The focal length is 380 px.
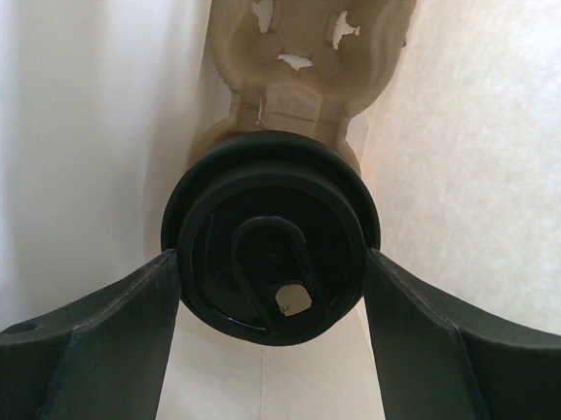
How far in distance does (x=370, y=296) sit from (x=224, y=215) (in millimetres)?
58

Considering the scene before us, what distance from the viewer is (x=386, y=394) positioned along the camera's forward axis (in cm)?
11.6

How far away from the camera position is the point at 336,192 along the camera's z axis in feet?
0.43

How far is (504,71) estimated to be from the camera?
0.18 meters

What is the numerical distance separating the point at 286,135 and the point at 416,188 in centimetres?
10.4

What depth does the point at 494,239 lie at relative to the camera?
192 millimetres

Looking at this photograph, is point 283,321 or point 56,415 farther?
point 283,321

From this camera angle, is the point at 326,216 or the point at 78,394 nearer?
the point at 78,394

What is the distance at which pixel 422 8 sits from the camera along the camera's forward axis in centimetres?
19.3

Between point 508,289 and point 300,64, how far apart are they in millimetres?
149

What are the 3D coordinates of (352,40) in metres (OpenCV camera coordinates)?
(0.030, -0.072, 0.162)

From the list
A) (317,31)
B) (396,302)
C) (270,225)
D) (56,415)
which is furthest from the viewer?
(317,31)

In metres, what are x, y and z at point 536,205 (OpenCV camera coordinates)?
(0.120, -0.002, 0.179)

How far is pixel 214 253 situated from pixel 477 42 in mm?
158

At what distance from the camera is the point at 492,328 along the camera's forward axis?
7.4 cm

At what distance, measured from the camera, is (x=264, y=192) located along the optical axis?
13.4 centimetres

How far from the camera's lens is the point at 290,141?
0.14 metres

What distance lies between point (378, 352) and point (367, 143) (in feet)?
0.43

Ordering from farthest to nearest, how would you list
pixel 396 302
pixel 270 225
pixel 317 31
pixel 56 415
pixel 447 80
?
pixel 447 80, pixel 317 31, pixel 270 225, pixel 396 302, pixel 56 415

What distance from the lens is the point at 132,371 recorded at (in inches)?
3.73

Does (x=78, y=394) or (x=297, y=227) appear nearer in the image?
(x=78, y=394)

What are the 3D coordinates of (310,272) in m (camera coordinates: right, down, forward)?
(0.011, 0.023, 0.138)
